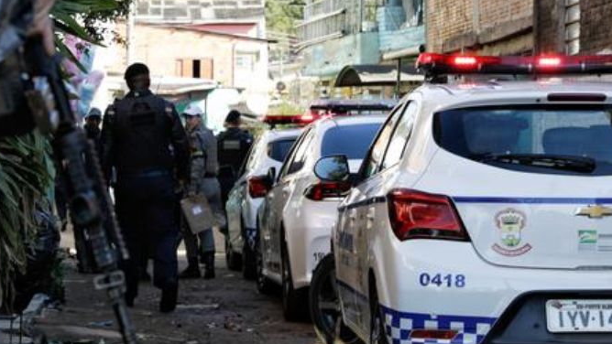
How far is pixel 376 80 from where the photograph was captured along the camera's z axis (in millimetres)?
28457

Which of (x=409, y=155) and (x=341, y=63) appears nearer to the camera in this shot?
(x=409, y=155)

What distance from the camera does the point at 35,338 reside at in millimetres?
9188

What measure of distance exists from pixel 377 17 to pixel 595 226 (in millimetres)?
28319

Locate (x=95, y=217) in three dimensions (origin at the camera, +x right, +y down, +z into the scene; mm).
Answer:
(-391, 84, 2769)

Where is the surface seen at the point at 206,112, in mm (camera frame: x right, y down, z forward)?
(-4318, -2606, 64767)

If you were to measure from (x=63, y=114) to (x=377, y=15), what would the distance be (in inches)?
1285

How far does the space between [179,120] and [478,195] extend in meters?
6.25

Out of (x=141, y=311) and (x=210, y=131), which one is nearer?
(x=141, y=311)

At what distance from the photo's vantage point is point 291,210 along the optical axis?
1146 centimetres

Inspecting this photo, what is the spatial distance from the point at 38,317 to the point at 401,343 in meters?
4.67

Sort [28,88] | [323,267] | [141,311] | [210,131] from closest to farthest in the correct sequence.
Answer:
[28,88] < [323,267] < [141,311] < [210,131]

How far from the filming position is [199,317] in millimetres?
11989

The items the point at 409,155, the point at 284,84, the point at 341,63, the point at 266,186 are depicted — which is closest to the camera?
the point at 409,155

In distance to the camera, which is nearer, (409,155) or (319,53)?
(409,155)

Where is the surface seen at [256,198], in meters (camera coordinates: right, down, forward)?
(-0.51, 0.27, 15.25)

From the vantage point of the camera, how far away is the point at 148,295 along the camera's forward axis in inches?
543

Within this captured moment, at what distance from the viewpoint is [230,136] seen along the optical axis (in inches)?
854

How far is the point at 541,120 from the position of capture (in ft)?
22.8

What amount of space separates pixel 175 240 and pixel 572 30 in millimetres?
6575

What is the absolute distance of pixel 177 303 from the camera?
42.5 ft

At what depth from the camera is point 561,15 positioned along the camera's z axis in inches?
675

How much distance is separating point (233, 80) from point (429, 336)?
71480mm
